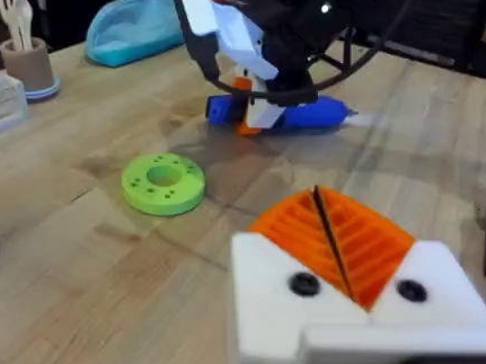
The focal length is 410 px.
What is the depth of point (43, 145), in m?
0.49
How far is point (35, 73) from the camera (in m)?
0.56
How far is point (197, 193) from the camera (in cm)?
42.1
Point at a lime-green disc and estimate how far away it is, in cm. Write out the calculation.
Location: (162, 178)
Opposite edges: (122, 184), (204, 184)
Span in the image = 204 - 122 = 82 px
Real span ≈ 8.5 cm
Distance from the camera = focal length · real span / span in the image = 410 · 8.5 / 82 = 42.5 cm
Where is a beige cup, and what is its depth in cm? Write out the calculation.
Location: (27, 63)
Opposite edges: (5, 69), (48, 59)
Span in the image = √((48 - 5)² + (69 - 59)²) = 44 px
Real span ≈ 5.6 cm
Distance from the camera = focal length · real span / span in the image = 410 · 5.6 / 44 = 52.2 cm
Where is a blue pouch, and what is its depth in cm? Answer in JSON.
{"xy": [135, 29], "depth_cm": 70.5}
